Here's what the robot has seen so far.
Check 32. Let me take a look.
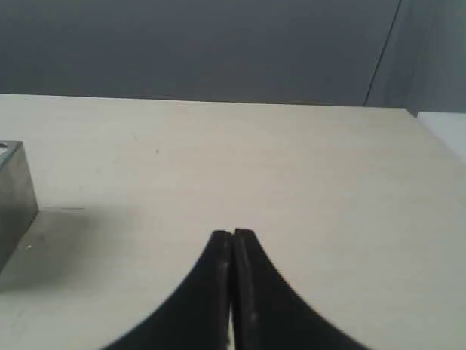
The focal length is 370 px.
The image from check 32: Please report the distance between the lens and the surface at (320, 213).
42.7 cm from the camera.

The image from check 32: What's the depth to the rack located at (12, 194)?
34.5 cm or so.

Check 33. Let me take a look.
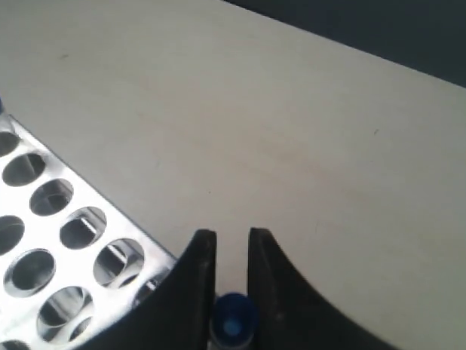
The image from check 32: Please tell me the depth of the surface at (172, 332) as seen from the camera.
The camera is 6.6 cm from the surface at (172, 332).

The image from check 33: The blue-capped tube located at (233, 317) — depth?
Somewhere near 9.9 cm.

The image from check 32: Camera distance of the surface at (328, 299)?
Maybe 33.3 cm.

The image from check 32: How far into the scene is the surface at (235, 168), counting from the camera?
Maybe 49.3 cm.

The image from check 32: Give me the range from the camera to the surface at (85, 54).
Maybe 86.8 cm.

